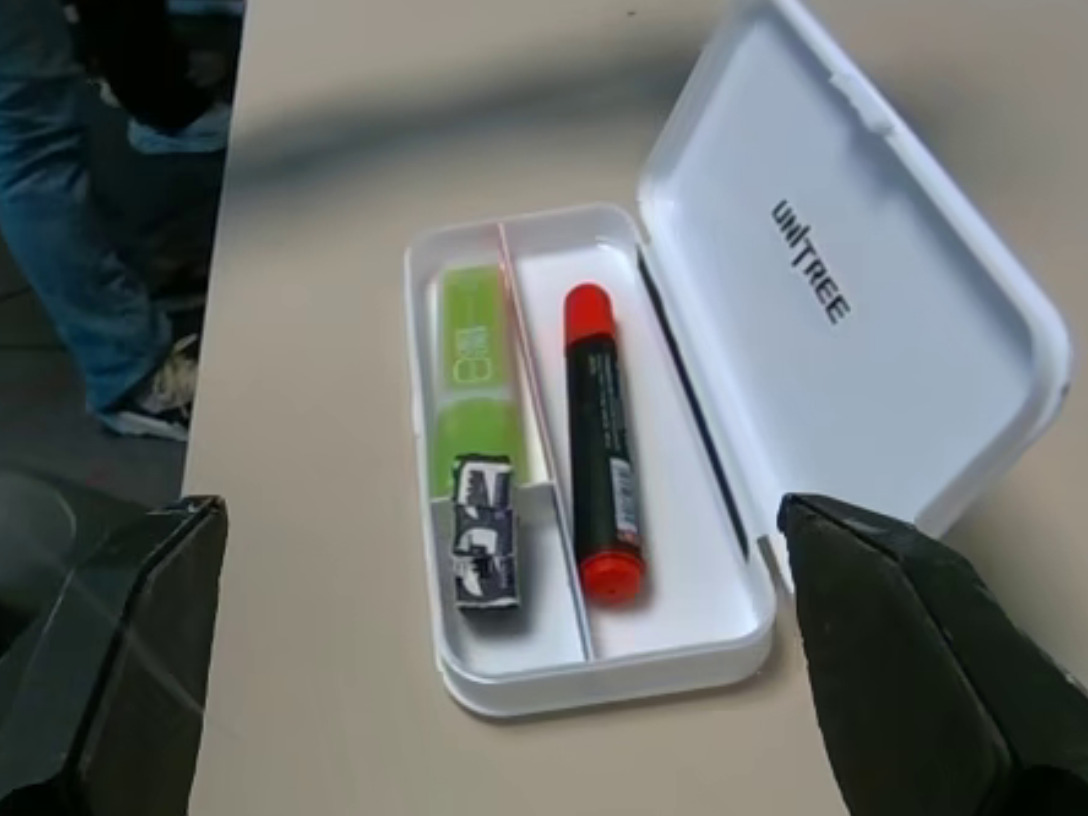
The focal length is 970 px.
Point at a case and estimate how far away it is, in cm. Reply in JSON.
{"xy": [831, 334], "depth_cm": 24.1}
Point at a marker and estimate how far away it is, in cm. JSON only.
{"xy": [608, 550], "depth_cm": 24.3}
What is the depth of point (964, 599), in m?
0.091
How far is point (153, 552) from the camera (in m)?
0.099
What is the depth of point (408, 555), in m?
0.273
